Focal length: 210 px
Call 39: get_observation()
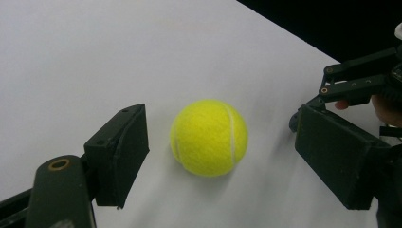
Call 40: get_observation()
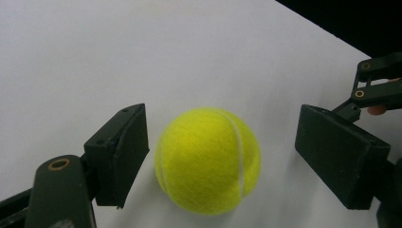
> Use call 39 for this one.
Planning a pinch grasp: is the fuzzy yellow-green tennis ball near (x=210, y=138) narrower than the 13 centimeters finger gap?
Yes
